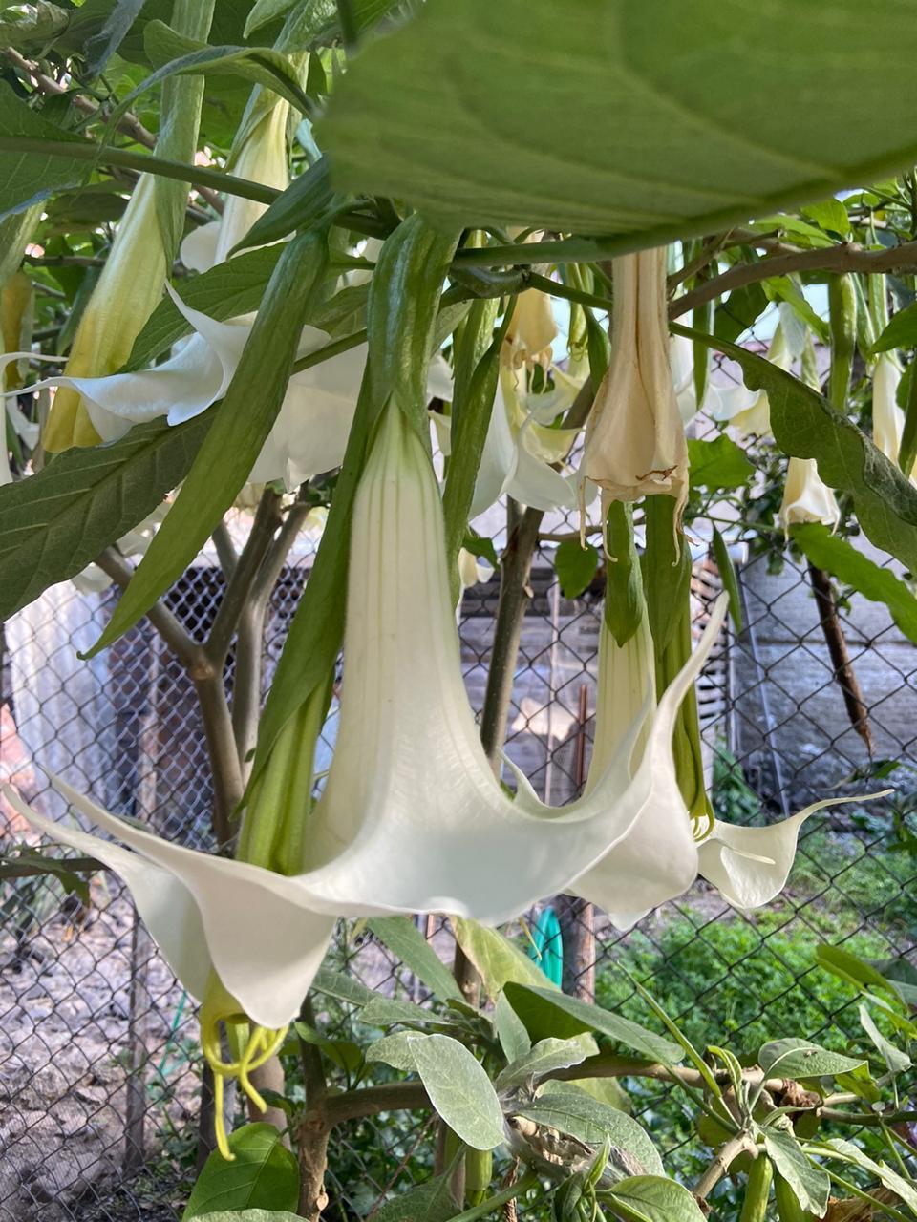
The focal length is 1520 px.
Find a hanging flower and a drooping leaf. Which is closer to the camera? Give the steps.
Hanging flower: at (110, 317), depth ≈ 80.7 cm
Drooping leaf: at (230, 434), depth ≈ 56.2 cm
Compare the depths: 56.2 < 80.7
Closer to the camera: drooping leaf
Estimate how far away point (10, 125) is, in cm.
71.4
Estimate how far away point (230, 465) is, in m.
0.563
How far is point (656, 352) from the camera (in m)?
0.641
